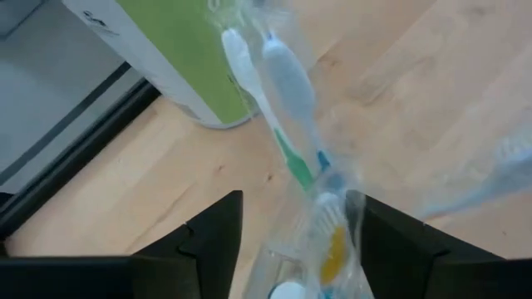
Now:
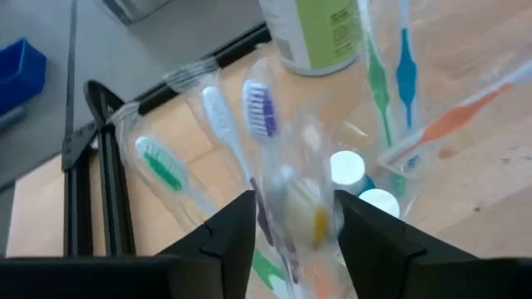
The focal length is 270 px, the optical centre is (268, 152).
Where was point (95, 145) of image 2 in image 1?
out of view
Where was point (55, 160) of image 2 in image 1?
out of view
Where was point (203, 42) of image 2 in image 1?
[95, 56]
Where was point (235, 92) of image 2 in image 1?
[143, 162]
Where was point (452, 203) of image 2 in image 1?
hidden
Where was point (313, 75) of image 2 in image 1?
[227, 126]
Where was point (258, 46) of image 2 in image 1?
[155, 97]
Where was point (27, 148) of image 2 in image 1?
out of view
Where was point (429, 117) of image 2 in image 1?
[355, 156]
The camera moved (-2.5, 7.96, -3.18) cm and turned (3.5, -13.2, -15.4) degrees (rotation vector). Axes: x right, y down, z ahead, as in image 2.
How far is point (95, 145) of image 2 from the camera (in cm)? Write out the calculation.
Same point in image 1: out of view, so can't triangulate
Estimated depth ≈ 36.6 cm
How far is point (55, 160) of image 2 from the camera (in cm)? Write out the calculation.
Same point in image 1: out of view, so can't triangulate
Estimated depth ≈ 40.8 cm
